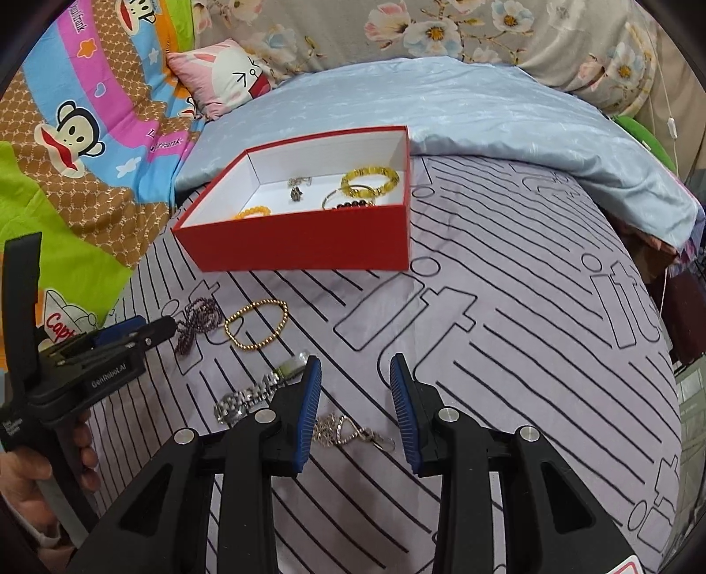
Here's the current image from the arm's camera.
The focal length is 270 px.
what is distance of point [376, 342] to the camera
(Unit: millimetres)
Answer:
About 195 millimetres.
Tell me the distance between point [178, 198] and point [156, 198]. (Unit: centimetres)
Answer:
About 4.9 centimetres.
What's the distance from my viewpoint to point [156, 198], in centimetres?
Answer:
About 40.4 centimetres.
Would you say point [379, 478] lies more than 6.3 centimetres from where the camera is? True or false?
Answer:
True.
